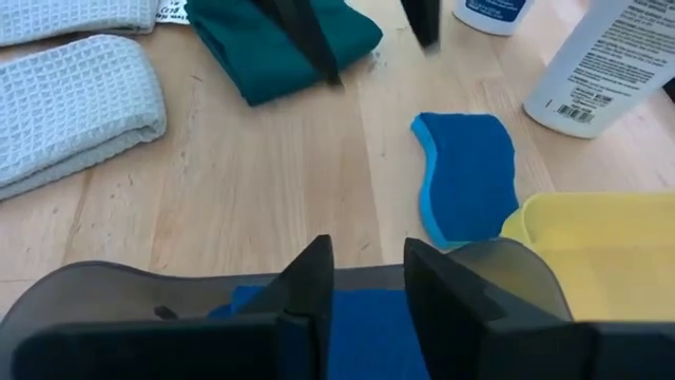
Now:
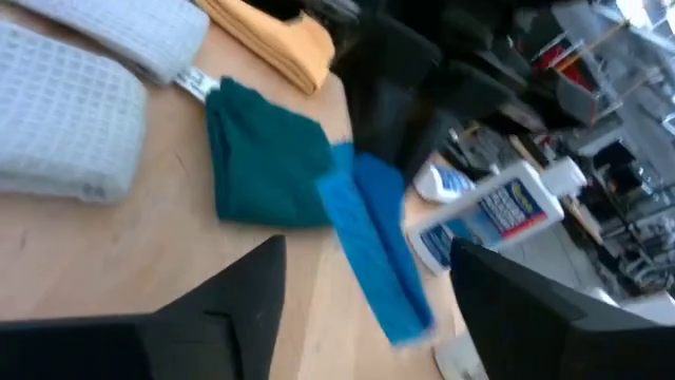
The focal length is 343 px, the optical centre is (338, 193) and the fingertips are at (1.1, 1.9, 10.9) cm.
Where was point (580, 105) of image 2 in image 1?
out of view
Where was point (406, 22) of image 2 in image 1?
out of view
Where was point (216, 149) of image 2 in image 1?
[215, 52]
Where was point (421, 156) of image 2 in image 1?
out of view
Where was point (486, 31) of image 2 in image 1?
out of view
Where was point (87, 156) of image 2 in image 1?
[121, 110]
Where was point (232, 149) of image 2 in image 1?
[224, 44]
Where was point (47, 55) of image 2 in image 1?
[60, 61]
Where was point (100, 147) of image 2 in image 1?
[126, 99]
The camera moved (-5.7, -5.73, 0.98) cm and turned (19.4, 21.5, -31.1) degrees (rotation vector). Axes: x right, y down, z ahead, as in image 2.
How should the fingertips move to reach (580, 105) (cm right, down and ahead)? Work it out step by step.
Match in image 1: out of view, so can't triangulate
Depth by eye: about 16.8 cm
Right of the camera: about 12.0 cm
Down from the camera: about -4.4 cm
From the fingertips = (right, down, depth) - fingertips = (12.0, -4.4, 16.8) - (1.1, 1.9, 10.9) = (10.9, -6.3, 5.9) cm
Is that point where the fingertips would close? no
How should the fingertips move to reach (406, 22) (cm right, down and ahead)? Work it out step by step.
Match in image 1: out of view, so can't triangulate
Depth by eye: about 14.5 cm
Right of the camera = (x - centre x) * depth / focal length = (406 - 338) * 14.5 / 343 = 2.9 cm
Down from the camera = (y - centre y) * depth / focal length = (22 - 193) * 14.5 / 343 = -7.2 cm
From the fingertips = (right, down, depth) - fingertips = (2.9, -7.2, 14.5) - (1.1, 1.9, 10.9) = (1.8, -9.1, 3.6) cm
Is that point where the fingertips would close? no
